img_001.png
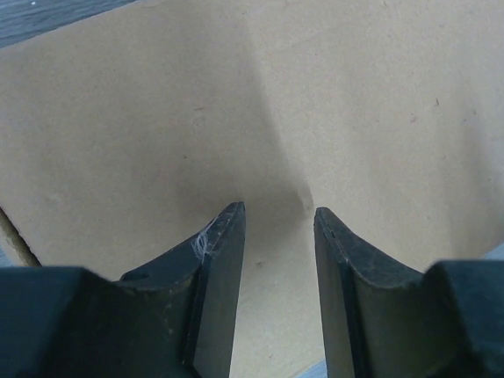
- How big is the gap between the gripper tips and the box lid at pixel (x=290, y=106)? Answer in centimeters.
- approx 4.8 centimeters
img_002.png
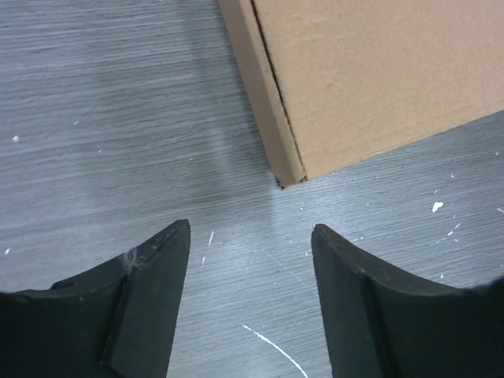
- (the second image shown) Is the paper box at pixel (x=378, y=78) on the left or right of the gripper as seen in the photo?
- right
